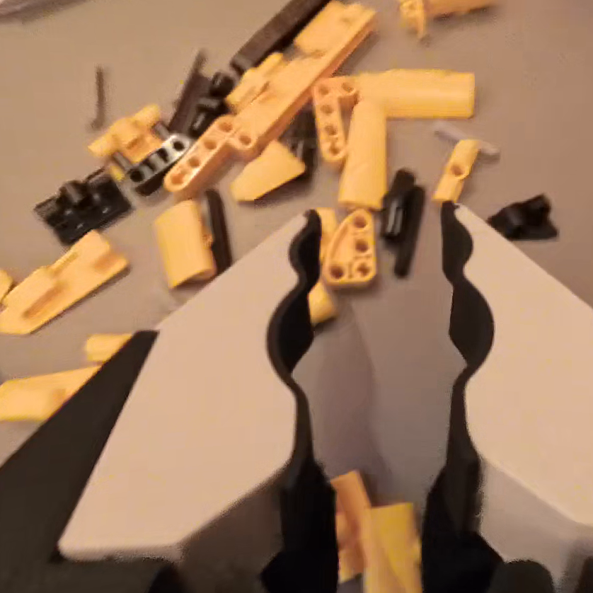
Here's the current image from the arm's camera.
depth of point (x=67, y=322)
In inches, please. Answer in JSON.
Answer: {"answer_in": 7.3}
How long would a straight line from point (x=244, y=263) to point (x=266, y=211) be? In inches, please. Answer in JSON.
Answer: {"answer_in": 3.1}
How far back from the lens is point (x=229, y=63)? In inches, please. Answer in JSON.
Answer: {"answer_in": 8.1}
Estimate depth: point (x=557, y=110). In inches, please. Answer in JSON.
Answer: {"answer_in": 7.5}
